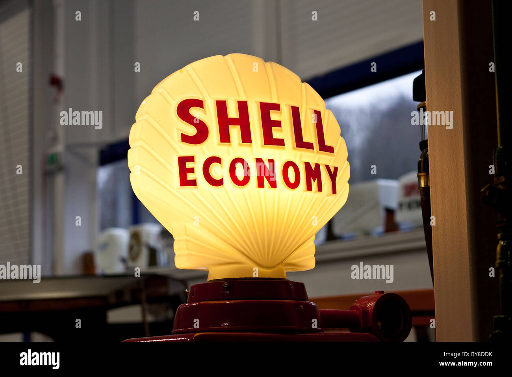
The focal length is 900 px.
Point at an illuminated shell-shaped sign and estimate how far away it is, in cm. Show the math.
Position in the image: (238, 166)
Edges: (180, 69), (301, 269)
Apparent span = √((301 - 180)² + (269 - 69)²) = 234 px
True span ≈ 46.0 cm
Depth = focal length · true span / apparent span = 900 · 46.0 / 234 = 176.9 cm
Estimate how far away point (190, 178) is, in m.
1.739
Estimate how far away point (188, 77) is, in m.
1.781
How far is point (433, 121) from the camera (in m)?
1.690
